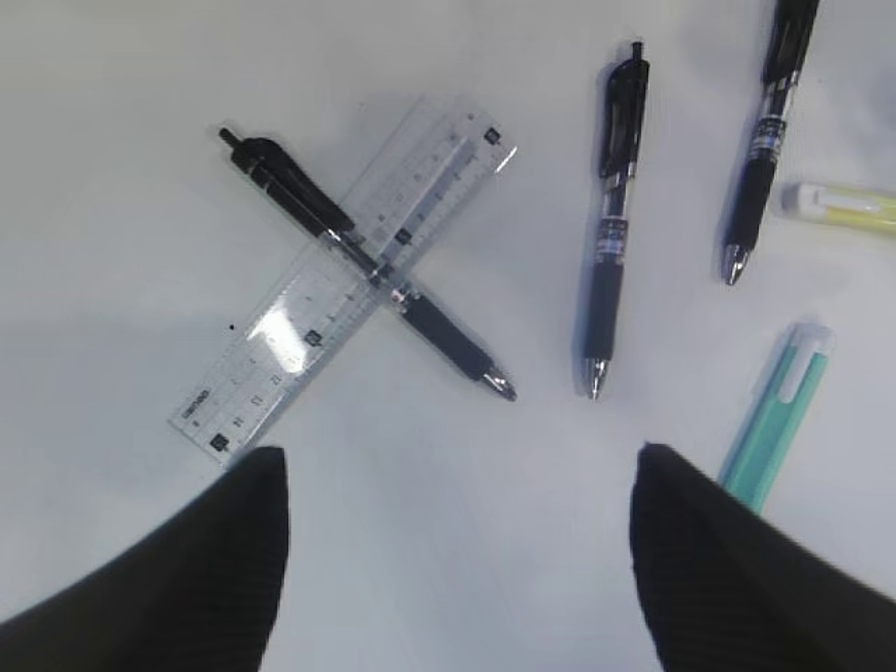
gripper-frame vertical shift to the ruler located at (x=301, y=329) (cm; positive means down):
2.4
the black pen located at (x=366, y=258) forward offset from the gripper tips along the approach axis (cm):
14.6
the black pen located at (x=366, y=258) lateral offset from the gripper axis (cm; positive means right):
-3.4
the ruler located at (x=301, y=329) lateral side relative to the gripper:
left
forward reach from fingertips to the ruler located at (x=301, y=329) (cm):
13.4
